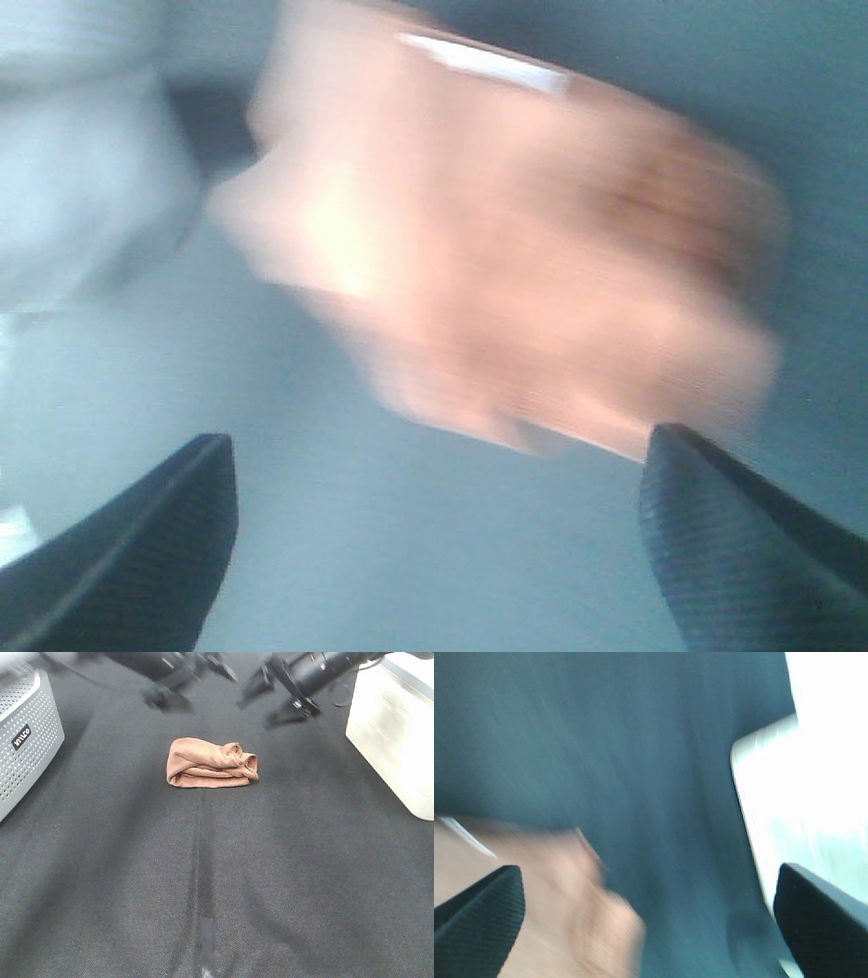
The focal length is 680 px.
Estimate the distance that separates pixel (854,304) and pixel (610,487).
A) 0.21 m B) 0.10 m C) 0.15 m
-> B) 0.10 m
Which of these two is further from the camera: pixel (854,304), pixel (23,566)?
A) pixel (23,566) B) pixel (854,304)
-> B) pixel (854,304)
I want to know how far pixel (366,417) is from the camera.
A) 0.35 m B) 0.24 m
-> A) 0.35 m
